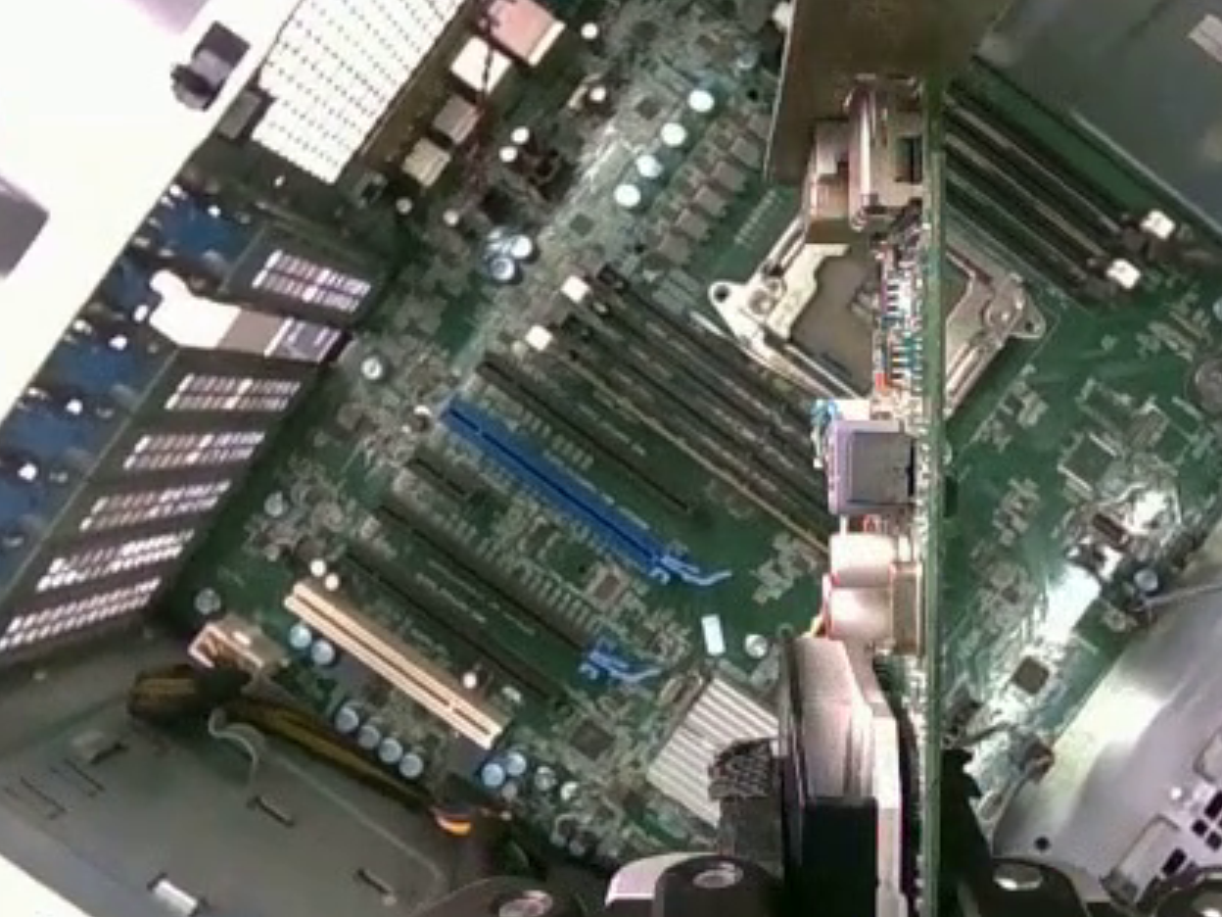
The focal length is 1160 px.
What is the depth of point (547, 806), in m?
0.409
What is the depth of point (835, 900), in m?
0.118
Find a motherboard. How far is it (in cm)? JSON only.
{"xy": [530, 545], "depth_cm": 40.6}
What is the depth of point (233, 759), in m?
0.360
